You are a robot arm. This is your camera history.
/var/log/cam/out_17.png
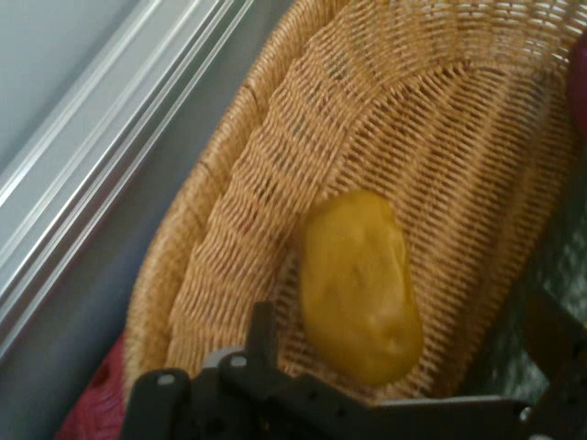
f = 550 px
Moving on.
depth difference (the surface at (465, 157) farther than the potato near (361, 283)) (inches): 3
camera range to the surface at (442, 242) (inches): 12
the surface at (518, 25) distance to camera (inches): 14
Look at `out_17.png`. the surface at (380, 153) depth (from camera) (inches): 13
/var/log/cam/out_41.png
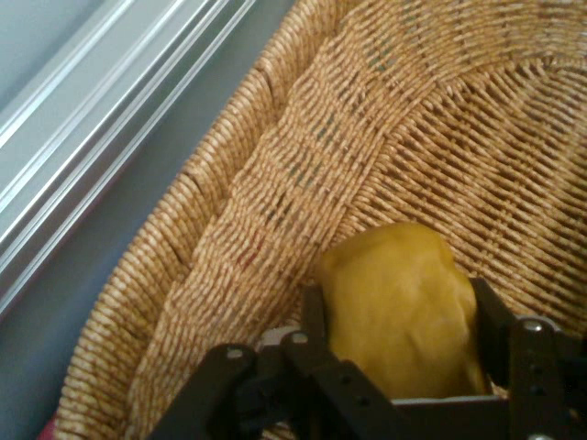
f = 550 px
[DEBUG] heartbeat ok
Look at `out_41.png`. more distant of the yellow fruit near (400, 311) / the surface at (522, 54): surface at (522, 54)
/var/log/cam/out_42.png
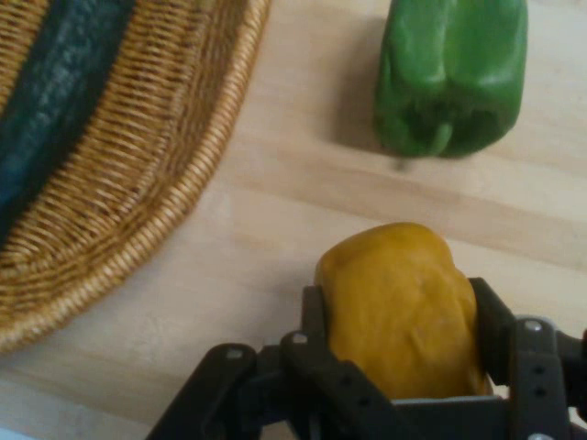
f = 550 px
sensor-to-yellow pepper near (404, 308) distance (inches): 6
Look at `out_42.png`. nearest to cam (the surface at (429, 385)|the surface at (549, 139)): surface at (429, 385)
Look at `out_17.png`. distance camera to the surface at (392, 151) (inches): 13
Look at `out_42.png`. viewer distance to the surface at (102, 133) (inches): 11
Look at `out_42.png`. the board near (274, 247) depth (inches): 11
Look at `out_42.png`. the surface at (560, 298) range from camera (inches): 10
